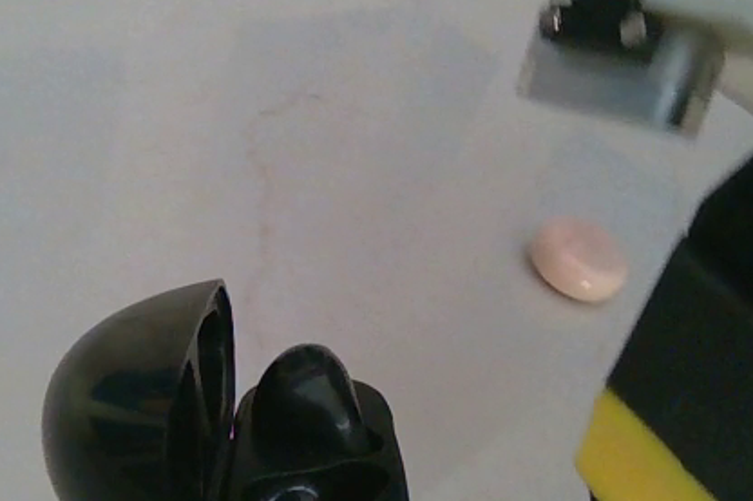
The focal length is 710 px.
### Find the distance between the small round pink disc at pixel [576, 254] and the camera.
34.6 cm

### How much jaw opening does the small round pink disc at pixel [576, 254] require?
4.7 cm

